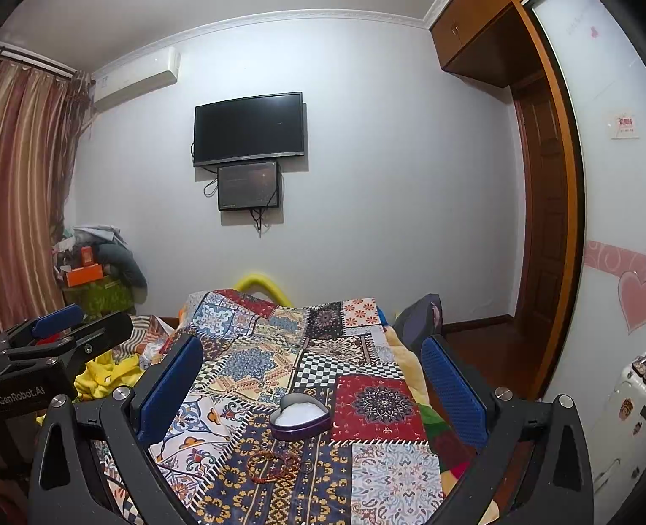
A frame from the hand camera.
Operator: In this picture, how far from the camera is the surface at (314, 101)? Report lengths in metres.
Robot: about 1.47 meters
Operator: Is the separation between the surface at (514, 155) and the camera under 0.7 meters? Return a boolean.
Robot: false
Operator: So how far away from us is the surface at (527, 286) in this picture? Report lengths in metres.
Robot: about 1.59 meters
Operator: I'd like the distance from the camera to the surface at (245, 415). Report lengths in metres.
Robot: about 0.40 meters
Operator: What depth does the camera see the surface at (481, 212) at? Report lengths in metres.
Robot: about 1.65 meters
